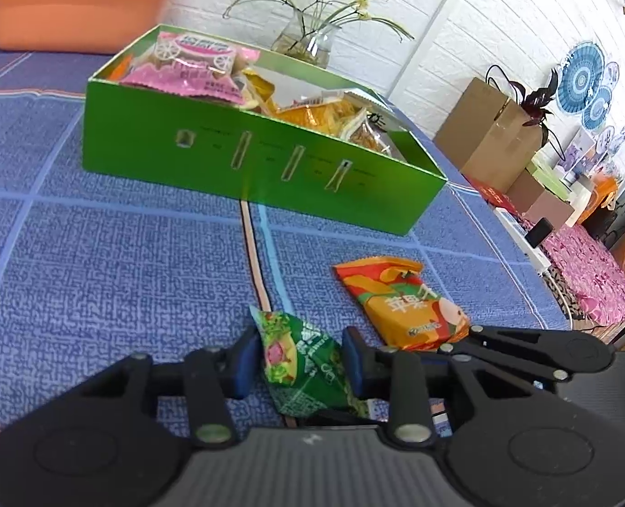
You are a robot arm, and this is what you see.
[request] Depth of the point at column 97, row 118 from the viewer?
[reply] 17.1 centimeters.
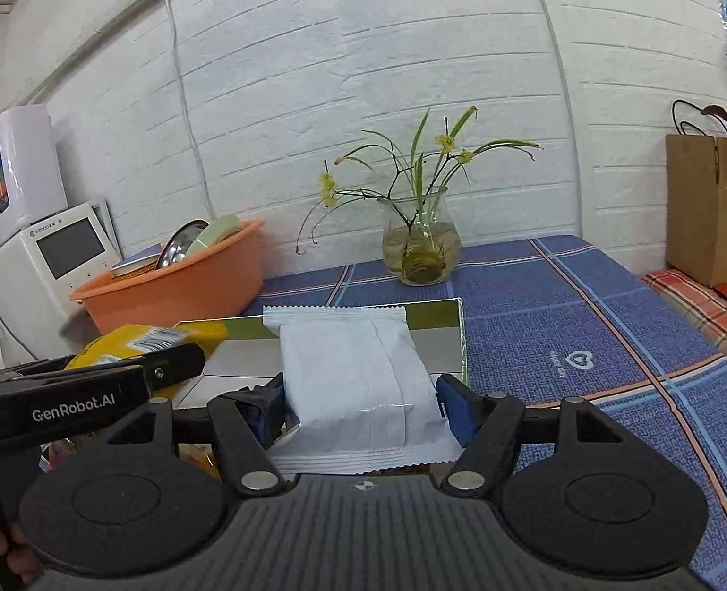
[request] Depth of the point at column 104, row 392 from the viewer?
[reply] 10.4 centimeters.
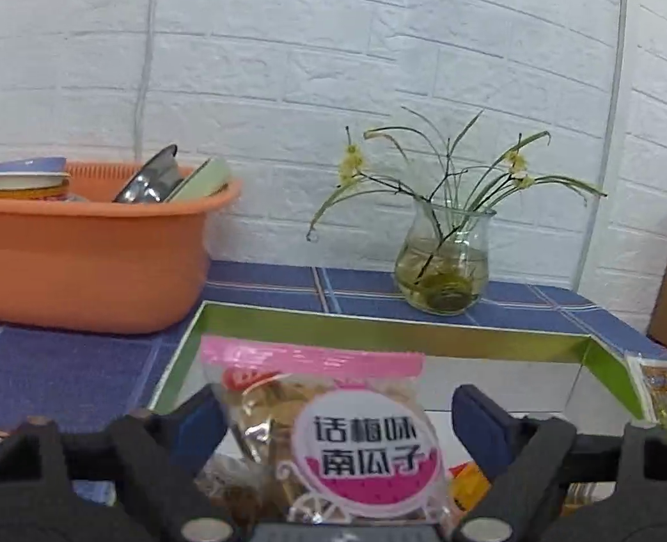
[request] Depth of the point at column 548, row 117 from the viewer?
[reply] 61.3 centimeters.
